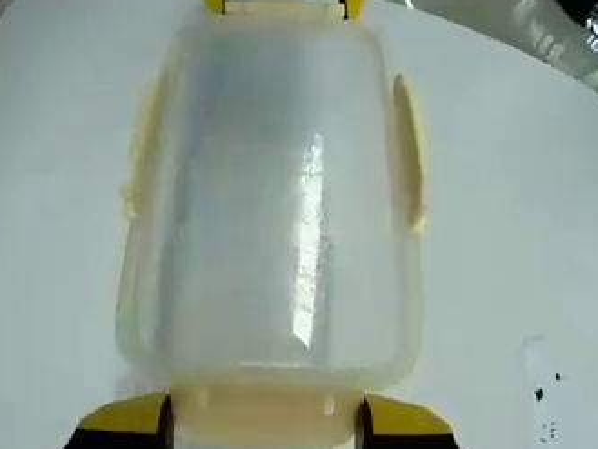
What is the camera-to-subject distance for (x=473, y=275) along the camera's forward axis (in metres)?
0.305

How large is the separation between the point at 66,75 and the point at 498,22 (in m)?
2.663

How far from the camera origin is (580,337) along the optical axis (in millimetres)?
310

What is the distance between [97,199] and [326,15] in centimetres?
20.2

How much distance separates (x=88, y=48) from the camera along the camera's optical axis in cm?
31.0

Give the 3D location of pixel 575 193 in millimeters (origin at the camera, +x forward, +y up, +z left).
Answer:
(394, 35, -352)

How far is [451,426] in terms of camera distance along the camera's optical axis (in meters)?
0.247

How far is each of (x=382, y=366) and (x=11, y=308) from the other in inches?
10.13

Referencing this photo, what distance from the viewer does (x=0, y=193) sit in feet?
0.768

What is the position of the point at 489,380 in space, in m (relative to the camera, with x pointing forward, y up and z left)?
(0.269, -0.127, -0.158)

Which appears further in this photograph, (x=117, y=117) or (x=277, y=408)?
(x=117, y=117)

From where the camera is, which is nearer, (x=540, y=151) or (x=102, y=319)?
(x=102, y=319)

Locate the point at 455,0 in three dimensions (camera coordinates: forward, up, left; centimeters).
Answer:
(201.9, 141.3, -104.3)

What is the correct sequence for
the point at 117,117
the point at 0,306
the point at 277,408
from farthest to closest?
the point at 117,117 → the point at 0,306 → the point at 277,408

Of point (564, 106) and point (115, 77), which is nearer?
point (115, 77)

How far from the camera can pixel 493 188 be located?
35.3 cm

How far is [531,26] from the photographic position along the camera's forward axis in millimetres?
2230

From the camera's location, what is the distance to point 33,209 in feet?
0.777

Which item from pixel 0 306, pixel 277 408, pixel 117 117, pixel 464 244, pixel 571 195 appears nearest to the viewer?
pixel 277 408

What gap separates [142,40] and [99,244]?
21.7 cm

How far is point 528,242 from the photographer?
0.337 meters

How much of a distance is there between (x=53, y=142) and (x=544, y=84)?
64.9 centimetres

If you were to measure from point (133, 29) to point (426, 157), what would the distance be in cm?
32.0
